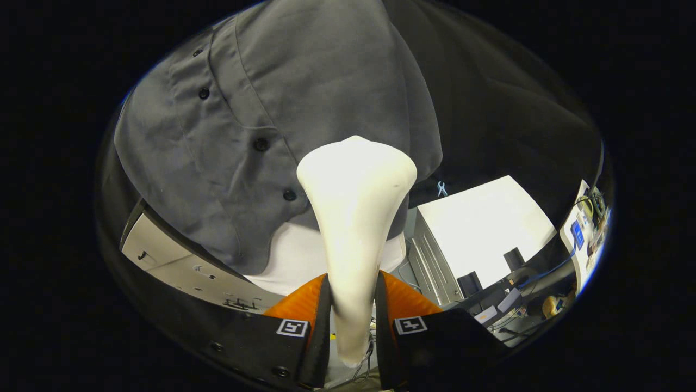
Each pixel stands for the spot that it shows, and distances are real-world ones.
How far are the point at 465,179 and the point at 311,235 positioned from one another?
1265mm

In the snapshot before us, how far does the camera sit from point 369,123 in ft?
0.555

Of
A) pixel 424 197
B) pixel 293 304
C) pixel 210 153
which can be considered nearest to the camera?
pixel 293 304

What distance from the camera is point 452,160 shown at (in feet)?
3.273

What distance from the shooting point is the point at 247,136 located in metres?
0.150

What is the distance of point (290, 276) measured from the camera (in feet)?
0.991

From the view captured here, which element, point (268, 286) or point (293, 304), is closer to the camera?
point (293, 304)

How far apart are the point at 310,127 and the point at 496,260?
62.2cm

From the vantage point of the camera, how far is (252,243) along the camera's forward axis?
233mm

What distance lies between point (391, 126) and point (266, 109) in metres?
0.133

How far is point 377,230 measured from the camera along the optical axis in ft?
0.416

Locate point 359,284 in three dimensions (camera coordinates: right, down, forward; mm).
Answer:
(5, 66, 114)

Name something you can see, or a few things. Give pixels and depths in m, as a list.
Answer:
- desk [484, 228]: 0.487 m
- garment steamer [353, 218]: 0.125 m
- shirt [283, 109]: 0.145 m

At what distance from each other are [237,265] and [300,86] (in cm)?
33.1

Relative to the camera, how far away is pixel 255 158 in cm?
16.6

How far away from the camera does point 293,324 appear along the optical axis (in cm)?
6.2

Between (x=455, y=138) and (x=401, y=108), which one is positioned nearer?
(x=401, y=108)

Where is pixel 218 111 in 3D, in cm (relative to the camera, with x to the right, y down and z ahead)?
(-14.0, -11.1, 12.1)
